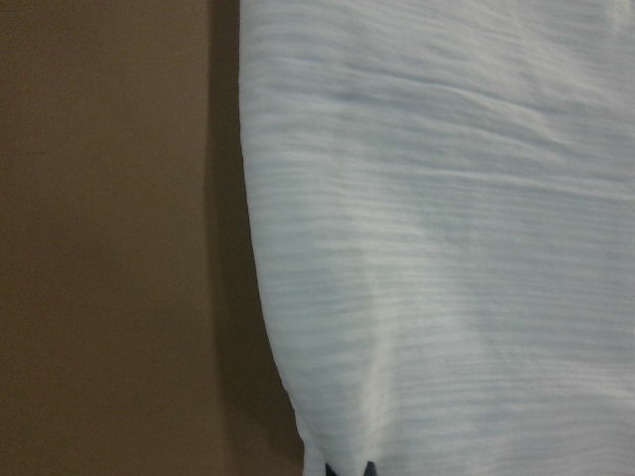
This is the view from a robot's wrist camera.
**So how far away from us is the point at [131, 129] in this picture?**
6.1 inches

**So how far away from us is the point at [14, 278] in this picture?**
5.8 inches

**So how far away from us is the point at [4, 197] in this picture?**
5.8 inches

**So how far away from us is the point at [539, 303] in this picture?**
7.4 inches

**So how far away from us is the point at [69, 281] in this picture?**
6.0 inches

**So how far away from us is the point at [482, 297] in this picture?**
7.2 inches

